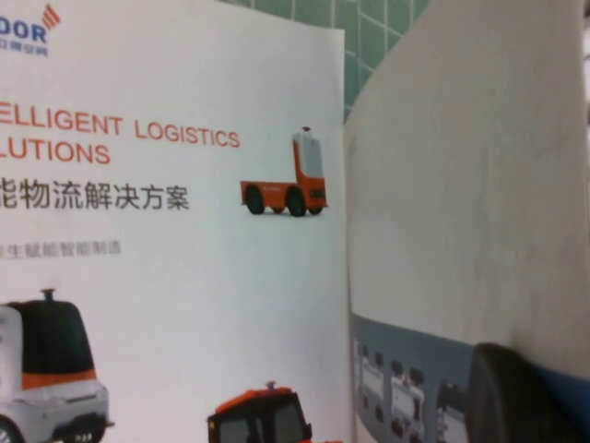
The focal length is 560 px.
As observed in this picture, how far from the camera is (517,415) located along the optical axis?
85mm

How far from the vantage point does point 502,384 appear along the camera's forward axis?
0.310 ft

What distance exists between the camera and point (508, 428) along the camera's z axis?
0.082m
